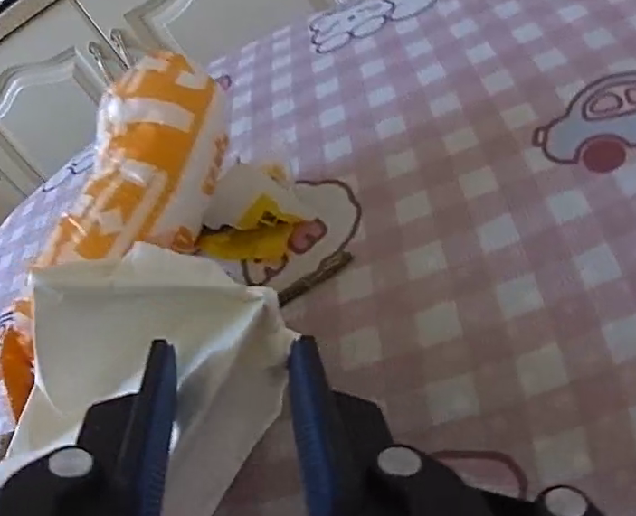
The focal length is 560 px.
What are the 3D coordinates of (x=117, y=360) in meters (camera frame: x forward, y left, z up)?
(0.125, 0.047, -0.025)

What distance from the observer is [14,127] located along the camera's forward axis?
0.89m

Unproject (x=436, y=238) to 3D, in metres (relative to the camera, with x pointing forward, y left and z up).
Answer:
(0.176, -0.038, 0.006)

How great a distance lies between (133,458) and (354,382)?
85mm

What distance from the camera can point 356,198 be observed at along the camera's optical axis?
204 millimetres

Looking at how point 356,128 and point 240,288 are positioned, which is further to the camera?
point 356,128

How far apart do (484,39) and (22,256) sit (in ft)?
0.91

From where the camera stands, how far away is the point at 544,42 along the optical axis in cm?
20.9

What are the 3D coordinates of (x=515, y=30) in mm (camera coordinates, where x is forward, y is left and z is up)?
(222, -91, 98)

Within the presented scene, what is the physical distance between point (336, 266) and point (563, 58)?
0.407ft

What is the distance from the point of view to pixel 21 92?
82.9 centimetres

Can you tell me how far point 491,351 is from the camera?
14.3 cm

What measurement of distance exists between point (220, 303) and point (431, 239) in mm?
79

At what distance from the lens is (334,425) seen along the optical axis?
0.09 m

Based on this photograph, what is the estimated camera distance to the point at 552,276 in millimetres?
148

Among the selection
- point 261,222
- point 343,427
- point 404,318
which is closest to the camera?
point 343,427

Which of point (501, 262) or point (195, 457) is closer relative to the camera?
point (195, 457)

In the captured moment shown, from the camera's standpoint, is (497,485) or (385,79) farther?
(385,79)

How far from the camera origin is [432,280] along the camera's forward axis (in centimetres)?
16.6

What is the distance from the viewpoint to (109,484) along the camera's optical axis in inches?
2.95

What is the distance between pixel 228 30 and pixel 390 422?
2.329 feet

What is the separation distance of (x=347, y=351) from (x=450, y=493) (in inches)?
3.53

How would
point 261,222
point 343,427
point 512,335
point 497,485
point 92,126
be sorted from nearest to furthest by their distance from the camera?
1. point 343,427
2. point 497,485
3. point 512,335
4. point 261,222
5. point 92,126
